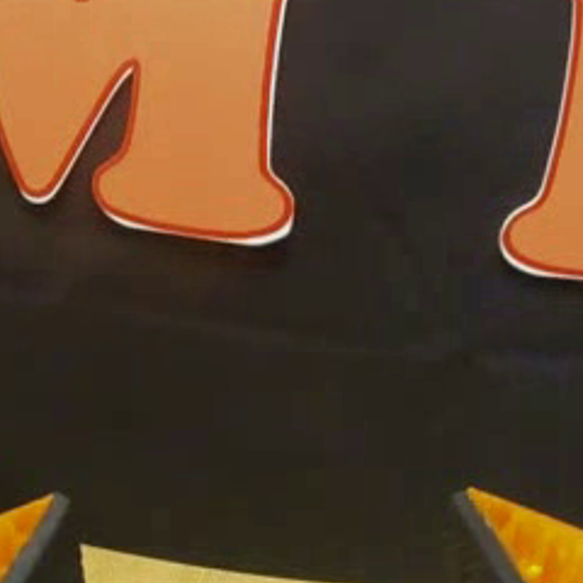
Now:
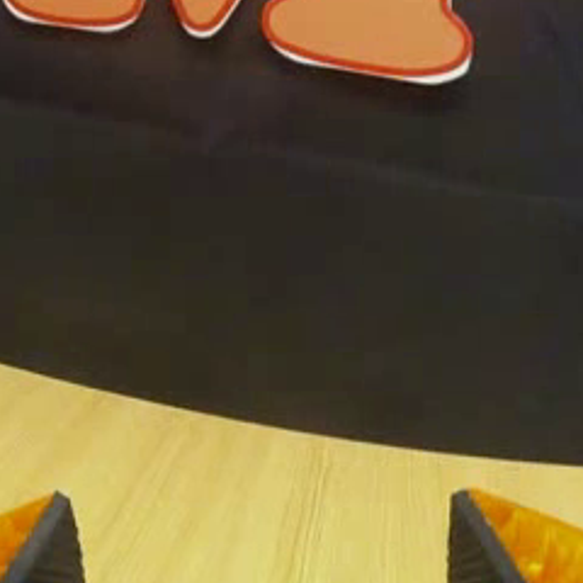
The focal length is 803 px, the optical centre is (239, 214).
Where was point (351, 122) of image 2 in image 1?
[185, 278]
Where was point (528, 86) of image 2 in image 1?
[356, 239]
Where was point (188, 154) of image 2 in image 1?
[34, 309]
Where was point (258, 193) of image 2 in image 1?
[101, 347]
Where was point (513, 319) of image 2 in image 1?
[362, 464]
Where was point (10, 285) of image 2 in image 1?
out of view
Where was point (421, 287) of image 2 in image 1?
[265, 436]
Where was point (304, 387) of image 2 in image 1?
[165, 529]
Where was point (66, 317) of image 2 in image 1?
out of view
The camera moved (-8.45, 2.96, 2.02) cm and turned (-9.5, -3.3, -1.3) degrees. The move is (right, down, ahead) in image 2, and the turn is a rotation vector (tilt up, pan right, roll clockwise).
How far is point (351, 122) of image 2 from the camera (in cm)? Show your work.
In image 1: (185, 278)
Lens distortion: too large to triangulate
Estimated depth: about 54.6 cm
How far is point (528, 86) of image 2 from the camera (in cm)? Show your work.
In image 1: (356, 239)
Lens distortion: too large to triangulate
Estimated depth: about 50.8 cm
